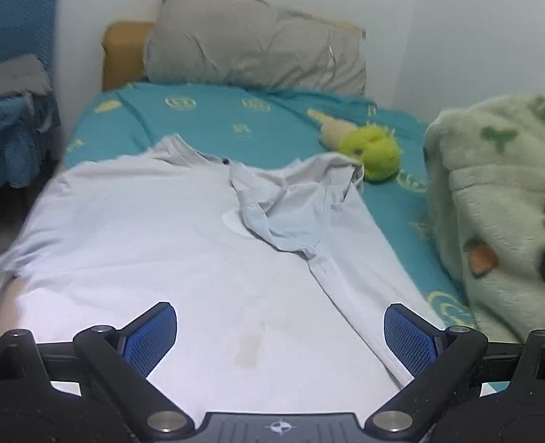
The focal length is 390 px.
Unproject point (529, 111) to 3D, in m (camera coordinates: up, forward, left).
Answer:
(0.153, 0.436, -0.358)

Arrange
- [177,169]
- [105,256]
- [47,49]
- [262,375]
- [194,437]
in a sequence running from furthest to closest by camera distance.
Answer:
1. [47,49]
2. [177,169]
3. [105,256]
4. [262,375]
5. [194,437]

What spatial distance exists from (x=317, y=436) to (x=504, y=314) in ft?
1.34

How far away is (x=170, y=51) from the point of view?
38.23 inches

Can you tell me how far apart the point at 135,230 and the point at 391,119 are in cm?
90.6

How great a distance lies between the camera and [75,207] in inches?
16.68

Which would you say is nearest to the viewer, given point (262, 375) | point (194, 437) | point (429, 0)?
point (194, 437)

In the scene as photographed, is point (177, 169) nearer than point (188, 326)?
No

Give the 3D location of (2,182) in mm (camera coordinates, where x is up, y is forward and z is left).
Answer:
(96, 798, 684)

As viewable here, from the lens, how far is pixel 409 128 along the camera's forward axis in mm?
1032

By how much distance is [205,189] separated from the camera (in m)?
0.49

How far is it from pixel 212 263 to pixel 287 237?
0.331 feet

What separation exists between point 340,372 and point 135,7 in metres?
1.20

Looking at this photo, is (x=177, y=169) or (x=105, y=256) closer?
(x=105, y=256)

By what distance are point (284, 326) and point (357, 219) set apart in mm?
207

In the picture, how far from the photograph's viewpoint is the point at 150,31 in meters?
1.01

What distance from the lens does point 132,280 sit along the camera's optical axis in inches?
12.93

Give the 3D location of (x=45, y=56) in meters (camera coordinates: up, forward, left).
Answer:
(0.511, 0.971, 0.710)

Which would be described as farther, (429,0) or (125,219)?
(429,0)

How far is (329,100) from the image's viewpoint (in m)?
1.07

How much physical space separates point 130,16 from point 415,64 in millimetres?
1037

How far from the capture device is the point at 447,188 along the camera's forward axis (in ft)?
1.67

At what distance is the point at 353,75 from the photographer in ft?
3.63
